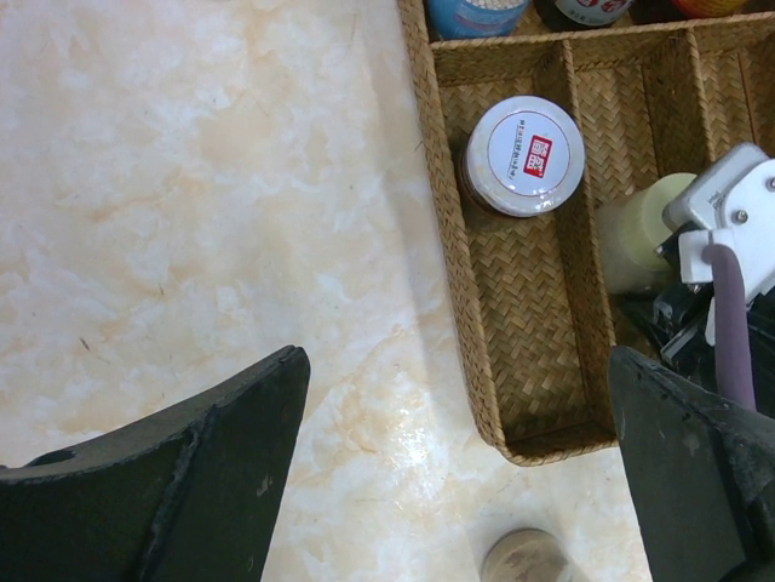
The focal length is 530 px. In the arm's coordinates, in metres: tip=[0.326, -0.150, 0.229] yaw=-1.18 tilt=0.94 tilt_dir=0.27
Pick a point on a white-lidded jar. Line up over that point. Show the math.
White-lidded jar: pixel (523, 160)
Spot straight below the gripper: (406, 336)
Gap right in the picture ~ 0.053 m
Gap up in the picture ~ 0.094 m
Picture right, in the arm's axes = (cos(yaw), sin(yaw)) = (cos(-1.18), sin(-1.18)) = (0.381, -0.925)
Picture up, in the arm's axes = (-sin(yaw), cos(yaw)) = (0.925, 0.381)
Move = gap right * picture right + gap up * picture up = 0.053 * (0.381, -0.925) + 0.094 * (0.925, 0.381) = (0.107, -0.013) m
New position = tip + move = (0.326, -0.150) + (0.107, -0.013) = (0.433, -0.163) m
Length of the move = sqrt(0.107**2 + (-0.013)**2) = 0.108 m
Lined up before the move (within 0.02 m)? 0.108 >= 0.02, so no
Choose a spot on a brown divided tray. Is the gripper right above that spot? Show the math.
Brown divided tray: pixel (676, 90)
Spot straight below the gripper: (406, 336)
Gap right in the picture ~ 0.178 m
Gap up in the picture ~ 0.167 m
Picture right, in the arm's axes = (cos(yaw), sin(yaw)) = (cos(-1.18), sin(-1.18)) = (0.381, -0.925)
Picture up, in the arm's axes = (-sin(yaw), cos(yaw)) = (0.925, 0.381)
Move = gap right * picture right + gap up * picture up = 0.178 * (0.381, -0.925) + 0.167 * (0.925, 0.381) = (0.222, -0.101) m
New position = tip + move = (0.326, -0.150) + (0.222, -0.101) = (0.548, -0.251) m
Length of the move = sqrt(0.222**2 + (-0.101)**2) = 0.244 m
Lined up (within 0.02 m)? 0.244 >= 0.02, so no
